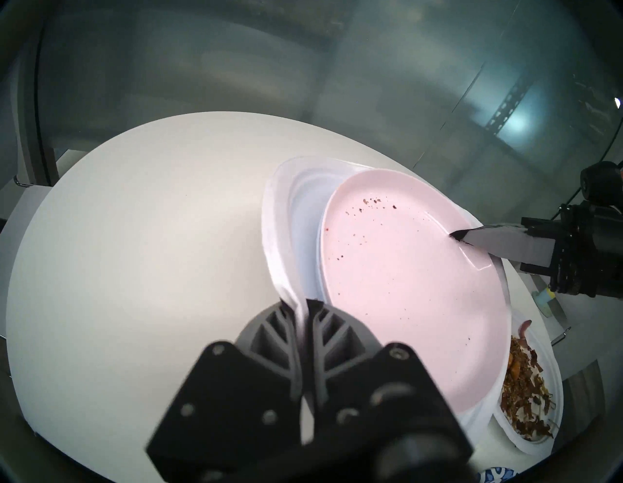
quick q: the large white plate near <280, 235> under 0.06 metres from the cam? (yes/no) No.
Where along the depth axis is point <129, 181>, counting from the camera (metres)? 0.273 metres.
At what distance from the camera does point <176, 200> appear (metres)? 0.283 metres.
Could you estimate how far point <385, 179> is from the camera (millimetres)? 200 millimetres.
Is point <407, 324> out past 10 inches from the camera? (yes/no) No.
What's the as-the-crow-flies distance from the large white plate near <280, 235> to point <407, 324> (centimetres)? 10.6 centimetres.
